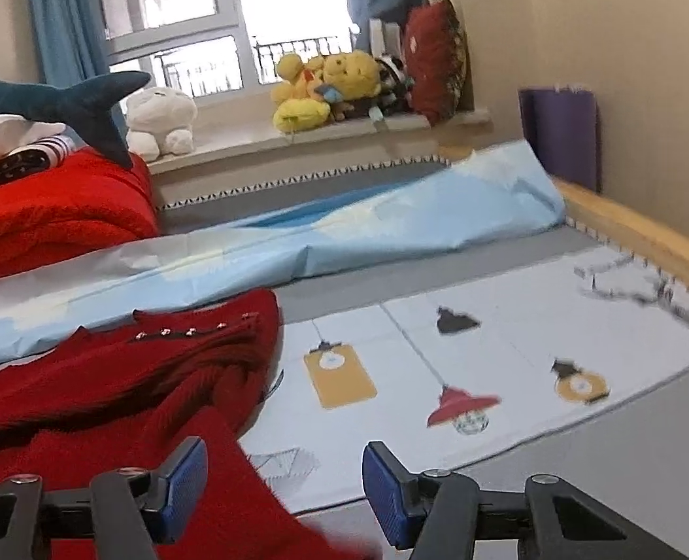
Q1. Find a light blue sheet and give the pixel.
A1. (291, 250)

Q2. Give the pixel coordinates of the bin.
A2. not in the image

